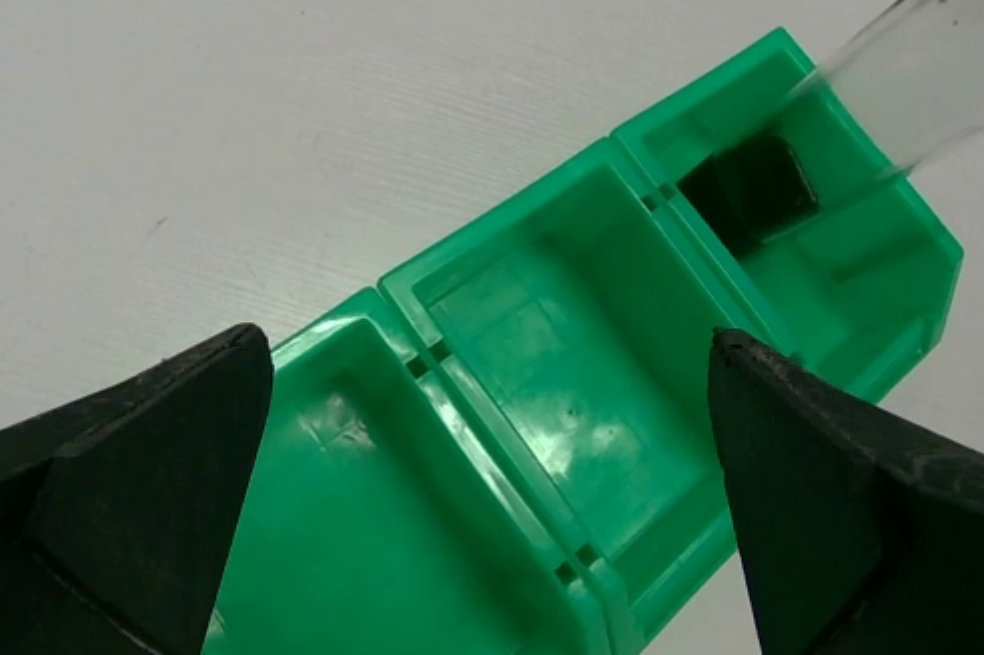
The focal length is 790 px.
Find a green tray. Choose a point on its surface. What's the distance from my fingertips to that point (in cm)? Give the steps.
Where the fingertips would meet: pixel (485, 344), depth: about 14.9 cm
Green tray: pixel (485, 509), depth: about 28.6 cm
Ahead = object depth - fingertip depth = 28.6 - 14.9 = 13.7 cm
Right of the fingertips: about -0.5 cm
Down from the fingertips: about 7.6 cm
Straight-line distance = sqrt(ahead^2 + right^2 + down^2) = sqrt(13.7^2 + (-0.5)^2 + 7.6^2) = 15.7 cm
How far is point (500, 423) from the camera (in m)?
0.281
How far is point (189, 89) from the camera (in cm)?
37.4
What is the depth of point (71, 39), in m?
0.366
